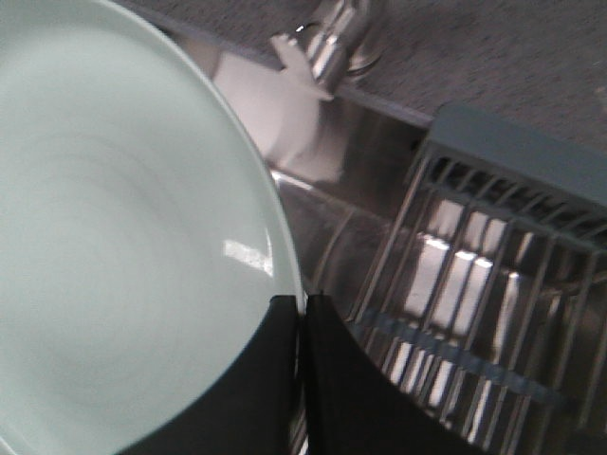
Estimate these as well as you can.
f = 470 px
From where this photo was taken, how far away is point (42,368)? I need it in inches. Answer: I'd estimate 7.1 inches.
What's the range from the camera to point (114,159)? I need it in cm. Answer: 16.3 centimetres or so.
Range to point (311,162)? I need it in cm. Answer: Close to 48.7 centimetres.
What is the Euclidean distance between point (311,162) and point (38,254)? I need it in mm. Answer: Close to 336 millimetres.
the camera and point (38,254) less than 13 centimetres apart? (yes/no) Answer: no
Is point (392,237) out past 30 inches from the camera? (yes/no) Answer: no
